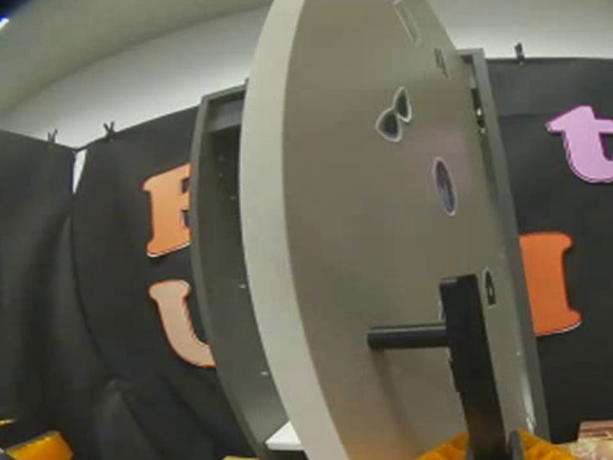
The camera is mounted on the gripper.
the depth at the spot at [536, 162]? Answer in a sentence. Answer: The spot at [536, 162] has a depth from the camera of 855 mm.
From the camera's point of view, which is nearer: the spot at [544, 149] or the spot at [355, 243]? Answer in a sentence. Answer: Of the two, the spot at [544, 149] and the spot at [355, 243], the one nearest the camera is the spot at [355, 243].
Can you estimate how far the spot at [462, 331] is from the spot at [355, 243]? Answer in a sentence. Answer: The direct distance between the spot at [355, 243] and the spot at [462, 331] works out to 51 mm.
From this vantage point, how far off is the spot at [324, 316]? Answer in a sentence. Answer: The spot at [324, 316] has a depth from the camera of 114 mm.
